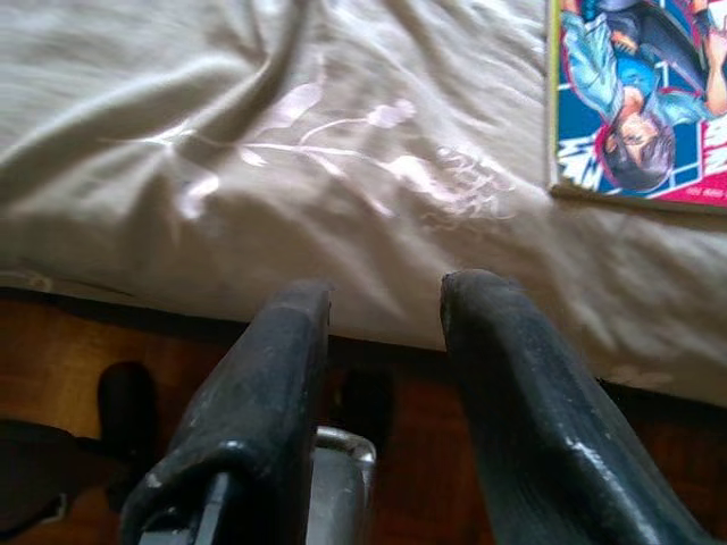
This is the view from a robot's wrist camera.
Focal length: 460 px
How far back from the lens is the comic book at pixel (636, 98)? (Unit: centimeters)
It's 28 cm away.
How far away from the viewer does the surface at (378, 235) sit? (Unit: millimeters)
Its depth is about 278 mm.
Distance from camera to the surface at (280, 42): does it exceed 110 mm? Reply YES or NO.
YES.
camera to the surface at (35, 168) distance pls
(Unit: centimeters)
Looks like 26 cm.
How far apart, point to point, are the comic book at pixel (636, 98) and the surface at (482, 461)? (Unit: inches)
My estimate is 12 in.
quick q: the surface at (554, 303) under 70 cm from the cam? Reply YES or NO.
YES.
